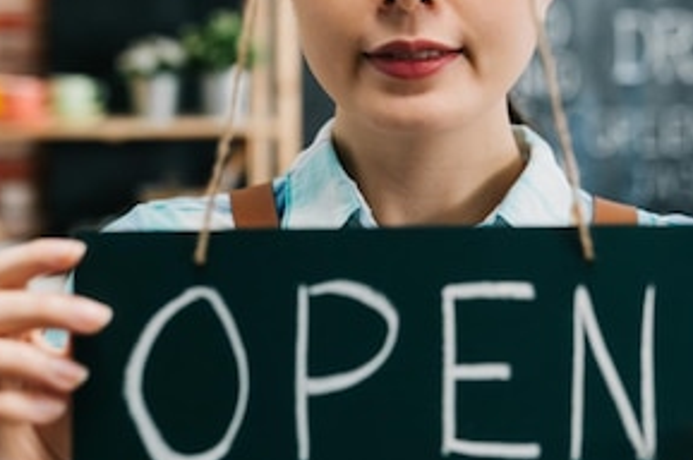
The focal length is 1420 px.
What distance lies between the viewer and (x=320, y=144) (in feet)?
4.30

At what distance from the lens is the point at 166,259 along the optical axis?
2.99 ft

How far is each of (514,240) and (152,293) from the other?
23cm

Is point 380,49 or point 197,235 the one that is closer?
point 197,235

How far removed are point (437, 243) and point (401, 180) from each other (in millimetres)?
336

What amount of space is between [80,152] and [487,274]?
3.42 m

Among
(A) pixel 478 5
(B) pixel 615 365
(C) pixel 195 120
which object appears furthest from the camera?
(C) pixel 195 120

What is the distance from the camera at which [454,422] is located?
909 millimetres

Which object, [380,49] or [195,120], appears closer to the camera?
[380,49]

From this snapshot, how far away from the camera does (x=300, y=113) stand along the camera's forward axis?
426 centimetres

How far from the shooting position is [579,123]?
453cm

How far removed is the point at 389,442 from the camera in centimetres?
91

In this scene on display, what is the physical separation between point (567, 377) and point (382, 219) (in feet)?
1.26

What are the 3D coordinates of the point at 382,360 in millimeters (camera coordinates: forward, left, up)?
(912, -23, -83)

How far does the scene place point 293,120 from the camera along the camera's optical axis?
394cm

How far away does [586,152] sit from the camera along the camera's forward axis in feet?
14.9

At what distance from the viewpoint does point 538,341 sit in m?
0.91

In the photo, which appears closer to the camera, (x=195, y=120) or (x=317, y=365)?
(x=317, y=365)

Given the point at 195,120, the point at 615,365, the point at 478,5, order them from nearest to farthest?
the point at 615,365 < the point at 478,5 < the point at 195,120

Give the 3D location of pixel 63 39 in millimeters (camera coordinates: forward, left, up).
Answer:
(4167, 824, 557)

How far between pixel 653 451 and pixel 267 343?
0.83 ft

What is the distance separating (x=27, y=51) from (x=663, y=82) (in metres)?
1.99

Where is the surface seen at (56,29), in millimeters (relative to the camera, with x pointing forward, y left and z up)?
(4159, 844, 584)
